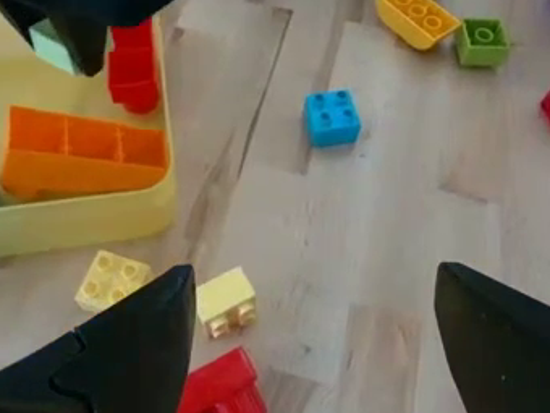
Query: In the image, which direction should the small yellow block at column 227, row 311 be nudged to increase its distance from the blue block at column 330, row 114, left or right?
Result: left
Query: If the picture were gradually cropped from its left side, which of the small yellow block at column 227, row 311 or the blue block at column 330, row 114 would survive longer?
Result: the blue block
